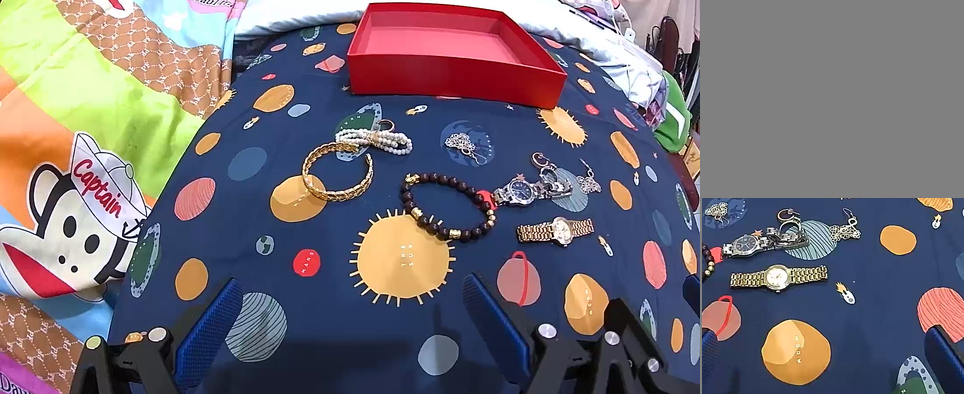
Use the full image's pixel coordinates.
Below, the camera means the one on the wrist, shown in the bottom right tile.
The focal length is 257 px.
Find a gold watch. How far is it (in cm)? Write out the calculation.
Location: (779, 276)
Edge pixels: (730, 278), (826, 278)
Size in pixels = 826 - 730 = 96 px
True size ~ 7.8 cm
Distance from the camera = focal length * true size / size in pixels = 257 * 7.8 / 96 = 20.9 cm
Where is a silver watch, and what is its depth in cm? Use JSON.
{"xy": [754, 243], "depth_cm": 21.9}
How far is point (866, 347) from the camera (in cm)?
16.7
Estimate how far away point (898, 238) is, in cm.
22.8
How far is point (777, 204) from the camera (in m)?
0.258
